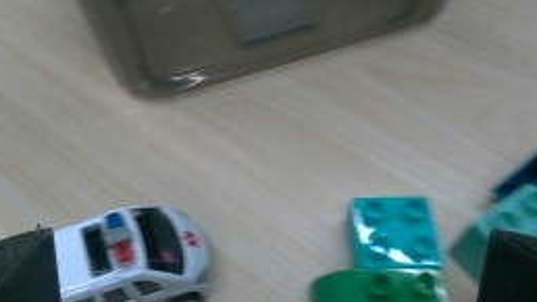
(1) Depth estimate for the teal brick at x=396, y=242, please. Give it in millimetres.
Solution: It's roughly 178 mm from the lens.
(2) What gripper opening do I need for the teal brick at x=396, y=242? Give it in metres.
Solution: Just about 0.033 m.
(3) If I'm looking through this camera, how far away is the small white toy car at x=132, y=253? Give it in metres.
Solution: Estimated at 0.163 m.
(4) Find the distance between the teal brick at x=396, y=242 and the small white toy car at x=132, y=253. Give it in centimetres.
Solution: Roughly 10.2 cm.
